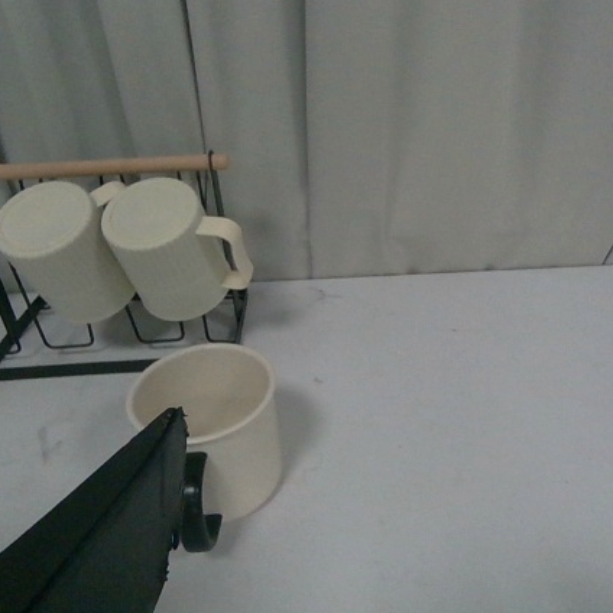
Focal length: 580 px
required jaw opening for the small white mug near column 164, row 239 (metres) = 0.09
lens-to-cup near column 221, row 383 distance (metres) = 0.43
